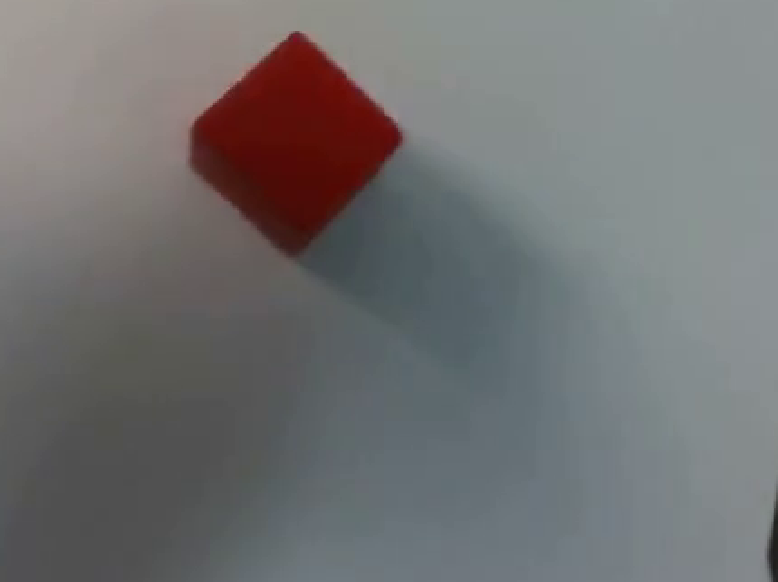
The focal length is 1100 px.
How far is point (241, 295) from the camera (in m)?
0.375
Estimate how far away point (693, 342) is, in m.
0.409
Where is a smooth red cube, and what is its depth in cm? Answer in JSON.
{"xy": [294, 141], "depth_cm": 33.9}
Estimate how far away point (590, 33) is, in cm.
43.1
